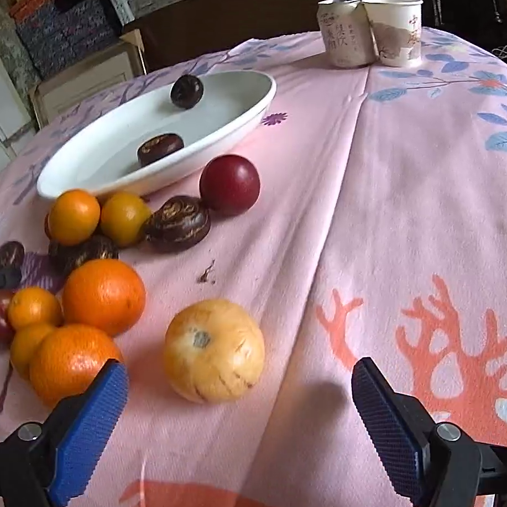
Q: Using depth, how far is the red plum at (229, 184) from the can at (341, 34)? Give it in inches. Reply in plain English.
A: The red plum at (229, 184) and the can at (341, 34) sit about 11.4 inches from each other.
Q: The yellow round fruit at (214, 349): how wide? Give it in inches. Reply in plain English.
A: From the image, the width of the yellow round fruit at (214, 349) is estimated at 1.6 inches.
Q: For the red plum at (229, 184), is its width over 0.97 inches? Reply YES or NO.
A: YES
Q: Find the depth of the red plum at (229, 184). Give it in inches. Reply in plain English.
A: The distance between the lens and the red plum at (229, 184) is 7.9 inches.
Q: Quick one: depth of the paper cup at (396, 31)? Give it in inches. Reply in plain English.
A: The scene depth at the paper cup at (396, 31) is 11.1 inches.
